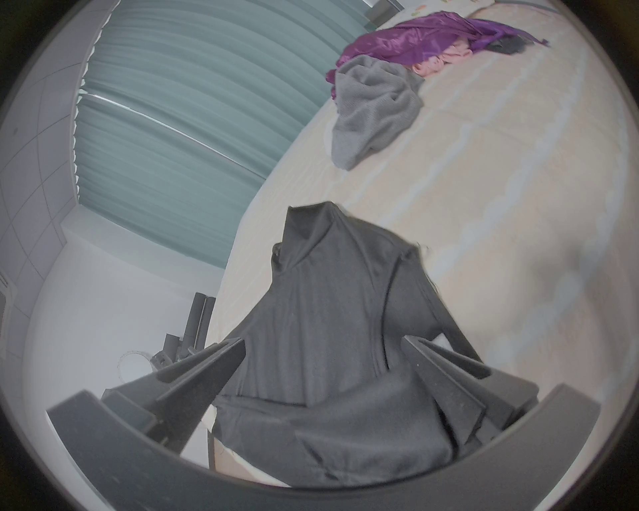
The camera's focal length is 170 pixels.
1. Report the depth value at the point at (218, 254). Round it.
Maybe 226 cm.
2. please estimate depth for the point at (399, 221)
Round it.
Maybe 16 cm.
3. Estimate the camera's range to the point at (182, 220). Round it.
The depth is 172 cm.
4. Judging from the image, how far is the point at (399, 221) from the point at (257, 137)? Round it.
About 153 cm, straight-line.
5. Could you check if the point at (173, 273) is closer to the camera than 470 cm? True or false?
True.
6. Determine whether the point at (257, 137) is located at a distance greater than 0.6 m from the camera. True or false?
True.
